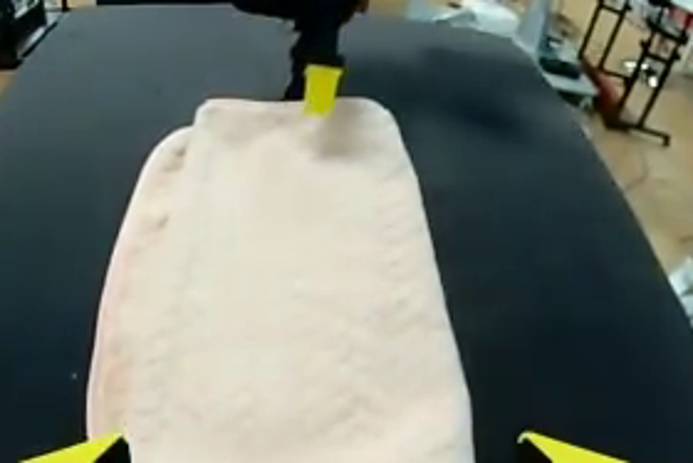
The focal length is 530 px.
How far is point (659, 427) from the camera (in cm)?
29.8
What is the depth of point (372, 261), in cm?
32.9
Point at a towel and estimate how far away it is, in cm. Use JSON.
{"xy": [283, 300], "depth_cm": 30.5}
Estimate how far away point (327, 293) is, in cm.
30.9
